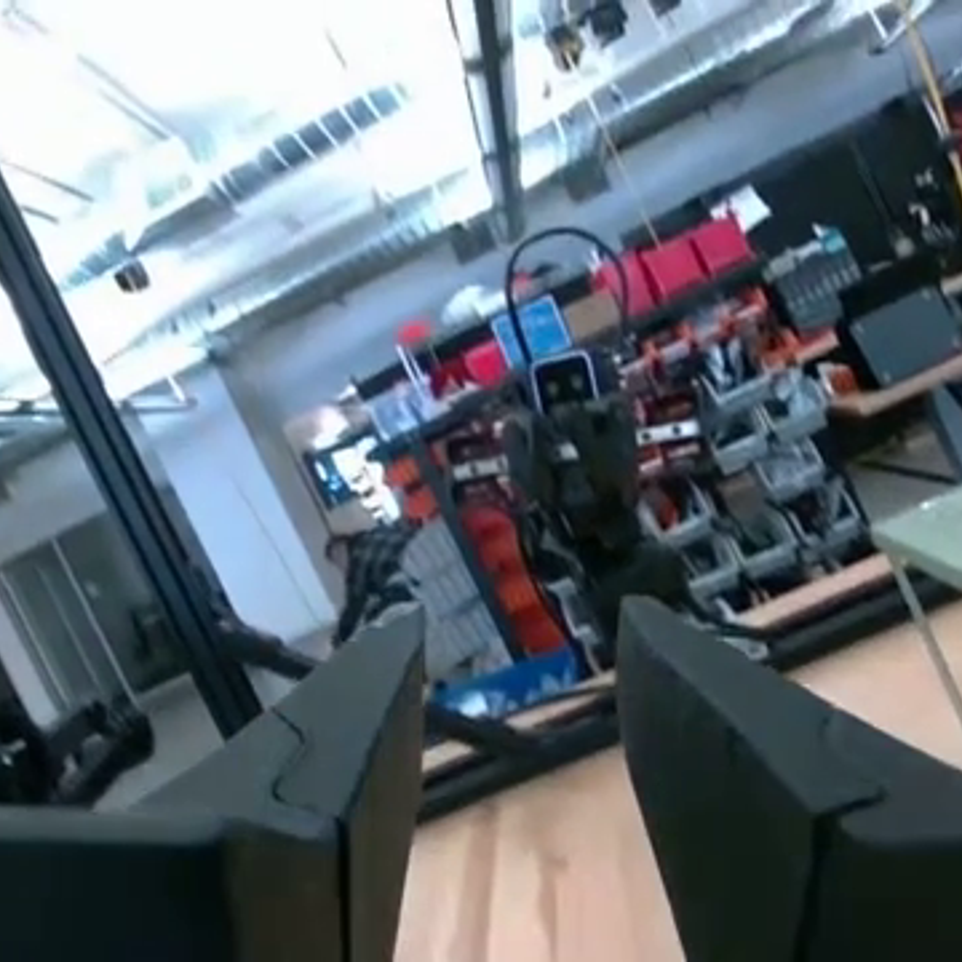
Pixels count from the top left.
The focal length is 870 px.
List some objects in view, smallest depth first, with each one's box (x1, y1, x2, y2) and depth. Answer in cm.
- red storage bin: [687, 216, 754, 278]; 215.8 cm
- red storage bin: [641, 235, 705, 302]; 216.9 cm
- red storage bin: [593, 254, 657, 315]; 218.4 cm
- blue bin: [433, 649, 580, 719]; 251.2 cm

